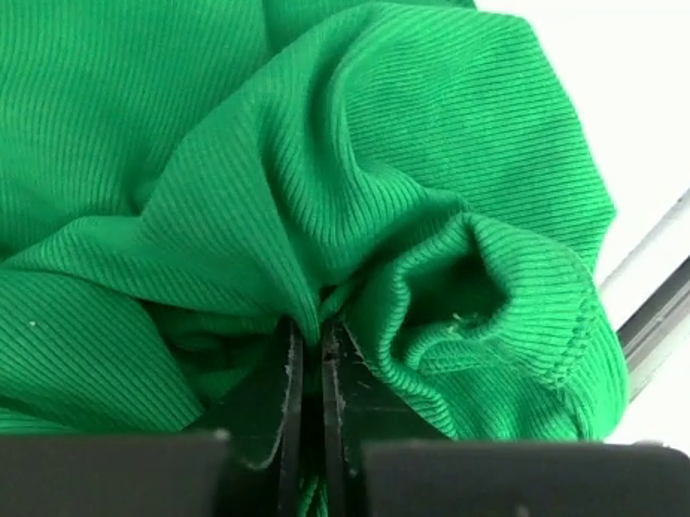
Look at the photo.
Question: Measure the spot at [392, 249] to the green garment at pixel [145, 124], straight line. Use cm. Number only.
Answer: 6.6

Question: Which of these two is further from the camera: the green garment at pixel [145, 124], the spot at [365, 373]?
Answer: green garment at pixel [145, 124]

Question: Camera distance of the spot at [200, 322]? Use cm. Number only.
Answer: 13.1

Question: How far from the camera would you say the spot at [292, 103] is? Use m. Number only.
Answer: 0.119

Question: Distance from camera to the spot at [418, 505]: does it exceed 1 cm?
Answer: yes

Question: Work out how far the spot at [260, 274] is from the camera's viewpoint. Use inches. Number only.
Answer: 4.7

